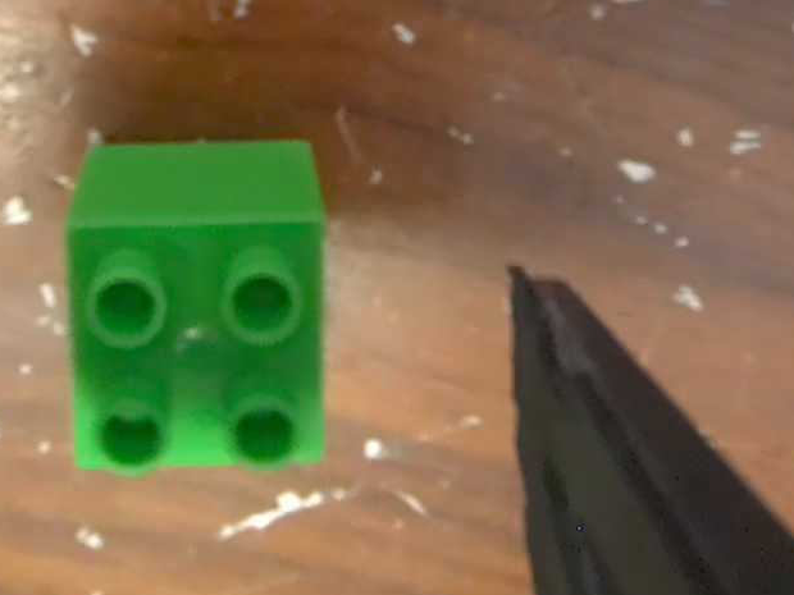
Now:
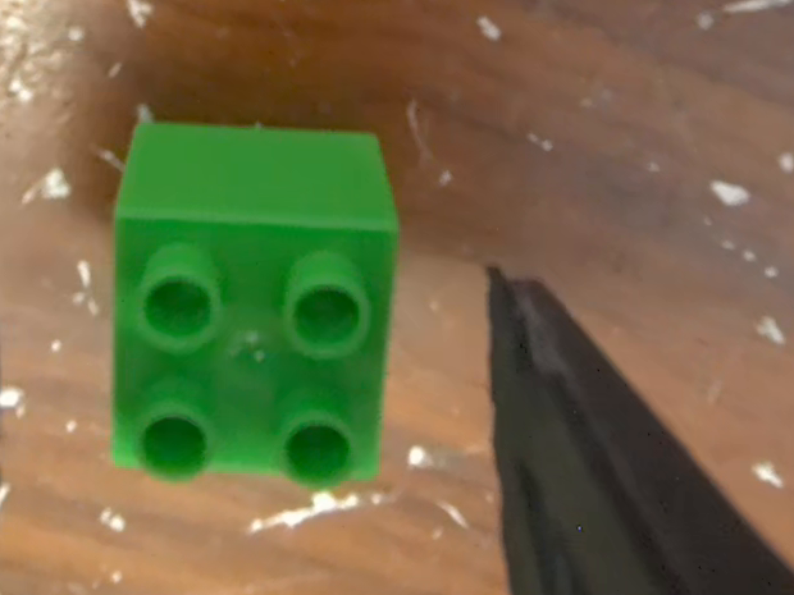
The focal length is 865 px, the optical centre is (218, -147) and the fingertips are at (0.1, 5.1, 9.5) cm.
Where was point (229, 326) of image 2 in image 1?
[174, 322]
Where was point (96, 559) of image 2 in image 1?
[76, 579]
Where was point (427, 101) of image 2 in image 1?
[353, 106]
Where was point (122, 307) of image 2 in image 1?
[77, 313]
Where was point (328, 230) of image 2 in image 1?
[260, 226]
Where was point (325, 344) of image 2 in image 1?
[263, 331]
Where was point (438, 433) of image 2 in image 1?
[392, 424]
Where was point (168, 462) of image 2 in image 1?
[126, 455]
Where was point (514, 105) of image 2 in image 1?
[433, 103]
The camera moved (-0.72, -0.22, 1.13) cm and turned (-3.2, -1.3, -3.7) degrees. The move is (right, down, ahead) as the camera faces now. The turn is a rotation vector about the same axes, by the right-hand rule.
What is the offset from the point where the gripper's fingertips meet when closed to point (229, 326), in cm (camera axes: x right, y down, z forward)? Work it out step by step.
In image 1: (174, 322)
Lens distortion: small
Corrected for the turn = (174, 322) rotated by (3.2, 1.3, 3.7) degrees = (167, 258)
Parallax in y = 258 - 326 = -68 px
Pixels from centre = 258 - (-147) = 405 px
Depth = (focal length * move down - pixels from centre * move ahead) / parallax = (865 * (-0.22) - 405 * 1.13) / (-68) = (-190.3 - 457.65) / (-68) = -647.95 / (-68) = 9.5 cm
Right of the camera: about 0.1 cm
Down from the camera: about 4.9 cm
Offset = (right, down, depth) - fingertips = (0.1, 4.9, 9.5) - (0.1, 5.1, 9.5) = (0.0, -0.2, 0.0) cm
If I closed now, would that point be between the fingertips? yes
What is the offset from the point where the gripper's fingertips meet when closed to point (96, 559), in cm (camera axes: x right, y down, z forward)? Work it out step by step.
In image 1: (76, 579)
Lens distortion: small
Corrected for the turn = (76, 579) rotated by (3.2, 1.3, 3.7) degrees = (59, 488)
Parallax in y = 488 - 559 = -71 px
Pixels from centre = 488 - (-147) = 635 px
Depth = (focal length * move down - pixels from centre * move ahead) / parallax = (865 * (-0.22) - 635 * 1.13) / (-71) = (-190.3 - 717.55) / (-71) = -907.85 / (-71) = 12.8 cm
Right of the camera: about -1.8 cm
Down from the camera: about 9.8 cm
Offset = (right, down, depth) - fingertips = (-1.8, 9.8, 12.8) - (0.1, 5.1, 9.5) = (-1.9, 4.7, 3.3) cm
If I closed now, would that point be between the fingertips? no
